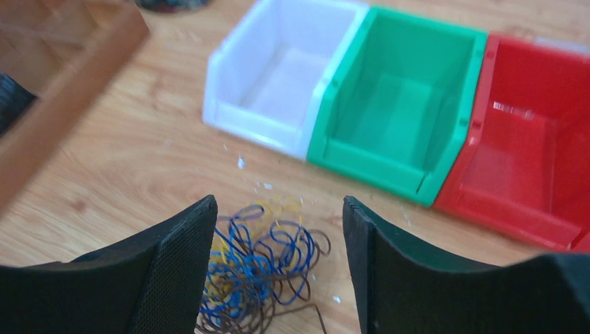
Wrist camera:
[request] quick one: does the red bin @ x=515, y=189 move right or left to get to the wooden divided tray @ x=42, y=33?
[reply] left
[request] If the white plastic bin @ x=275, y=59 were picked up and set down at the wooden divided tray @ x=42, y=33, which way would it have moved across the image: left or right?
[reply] left
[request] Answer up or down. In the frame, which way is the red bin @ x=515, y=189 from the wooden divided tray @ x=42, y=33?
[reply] down
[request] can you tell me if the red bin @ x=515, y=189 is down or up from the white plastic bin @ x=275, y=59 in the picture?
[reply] down
